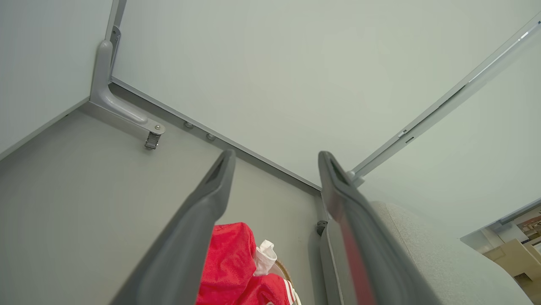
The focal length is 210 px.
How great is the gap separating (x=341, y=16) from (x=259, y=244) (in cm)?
72.0

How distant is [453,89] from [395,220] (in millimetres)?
488

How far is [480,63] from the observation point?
0.597m

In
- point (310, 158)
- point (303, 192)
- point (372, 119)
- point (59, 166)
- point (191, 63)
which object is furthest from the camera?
point (303, 192)

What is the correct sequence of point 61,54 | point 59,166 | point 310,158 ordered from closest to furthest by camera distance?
point 61,54 < point 59,166 < point 310,158

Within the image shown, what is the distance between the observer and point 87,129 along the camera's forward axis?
579 millimetres

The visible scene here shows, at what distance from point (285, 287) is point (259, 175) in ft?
1.738

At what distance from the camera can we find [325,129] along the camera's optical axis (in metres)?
0.769

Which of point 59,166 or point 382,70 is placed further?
point 382,70

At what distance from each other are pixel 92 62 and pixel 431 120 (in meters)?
1.071

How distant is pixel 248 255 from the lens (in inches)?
16.94

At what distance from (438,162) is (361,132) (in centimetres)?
38.8

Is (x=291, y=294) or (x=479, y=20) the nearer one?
(x=291, y=294)

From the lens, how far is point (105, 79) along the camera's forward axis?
1.761 ft

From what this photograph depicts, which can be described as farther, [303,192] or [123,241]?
[303,192]

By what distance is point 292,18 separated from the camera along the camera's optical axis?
552 mm

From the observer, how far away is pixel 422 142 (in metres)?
0.788

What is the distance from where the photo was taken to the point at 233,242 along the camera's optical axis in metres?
0.440

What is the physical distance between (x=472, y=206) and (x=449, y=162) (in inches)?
15.97

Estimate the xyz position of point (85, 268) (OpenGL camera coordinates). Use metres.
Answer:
(-0.377, -0.216, -0.386)

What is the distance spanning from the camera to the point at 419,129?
2.490ft

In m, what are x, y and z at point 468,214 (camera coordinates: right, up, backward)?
(1.058, -0.288, -1.050)

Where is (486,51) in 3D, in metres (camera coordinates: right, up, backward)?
(0.649, 0.333, -0.573)
